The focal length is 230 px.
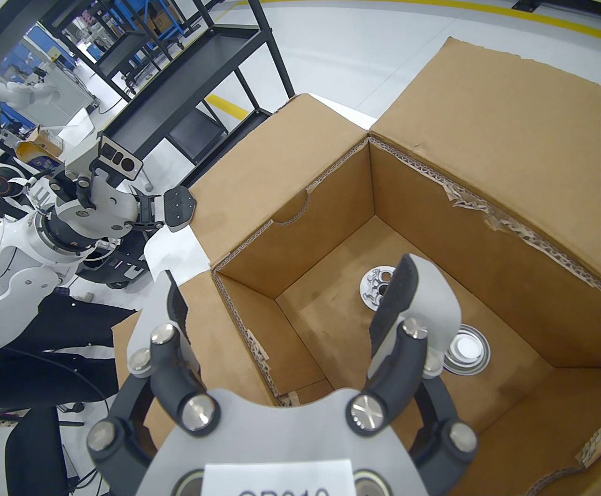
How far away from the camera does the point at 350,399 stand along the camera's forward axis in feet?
0.20

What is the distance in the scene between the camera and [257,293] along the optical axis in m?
0.33

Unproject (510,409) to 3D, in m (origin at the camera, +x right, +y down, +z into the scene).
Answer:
(0.238, 0.164, 0.230)

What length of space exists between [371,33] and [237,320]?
2.30m

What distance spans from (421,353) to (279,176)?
234mm

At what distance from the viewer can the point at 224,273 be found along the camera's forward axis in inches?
10.47

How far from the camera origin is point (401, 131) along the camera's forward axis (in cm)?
21.9

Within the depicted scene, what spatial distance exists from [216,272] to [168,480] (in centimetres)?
21.4

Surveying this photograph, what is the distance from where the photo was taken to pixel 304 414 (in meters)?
0.06

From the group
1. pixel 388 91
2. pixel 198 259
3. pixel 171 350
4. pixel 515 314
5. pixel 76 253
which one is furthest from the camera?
pixel 388 91

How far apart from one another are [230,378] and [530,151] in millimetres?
305

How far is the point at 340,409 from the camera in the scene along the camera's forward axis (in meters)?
0.06

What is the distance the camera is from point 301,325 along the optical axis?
0.35 m

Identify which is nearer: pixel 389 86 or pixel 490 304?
pixel 490 304

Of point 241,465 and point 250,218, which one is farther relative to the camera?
point 250,218

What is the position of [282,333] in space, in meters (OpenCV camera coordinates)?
(-0.013, 0.101, 0.297)

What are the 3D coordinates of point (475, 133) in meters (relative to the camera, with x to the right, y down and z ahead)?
(0.159, -0.107, 0.182)

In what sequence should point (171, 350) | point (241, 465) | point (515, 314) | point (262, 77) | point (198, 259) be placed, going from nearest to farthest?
point (241, 465) < point (171, 350) < point (515, 314) < point (198, 259) < point (262, 77)

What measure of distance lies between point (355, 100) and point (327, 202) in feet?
4.78

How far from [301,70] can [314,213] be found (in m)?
1.99

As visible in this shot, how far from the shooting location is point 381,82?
1330 millimetres

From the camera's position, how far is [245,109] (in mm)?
1730

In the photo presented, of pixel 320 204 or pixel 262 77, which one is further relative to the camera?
pixel 262 77
